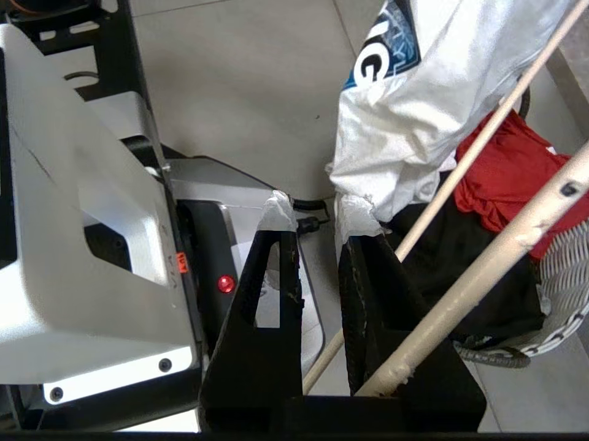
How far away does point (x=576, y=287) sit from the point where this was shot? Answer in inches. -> 21.5 inches
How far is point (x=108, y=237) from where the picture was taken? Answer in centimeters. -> 39.1 centimeters
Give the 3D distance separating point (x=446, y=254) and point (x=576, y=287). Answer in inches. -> 7.0 inches
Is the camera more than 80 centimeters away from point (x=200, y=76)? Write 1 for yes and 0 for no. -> 1
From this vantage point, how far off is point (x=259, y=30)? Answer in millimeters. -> 1026 millimeters
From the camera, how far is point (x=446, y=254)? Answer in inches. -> 21.8 inches
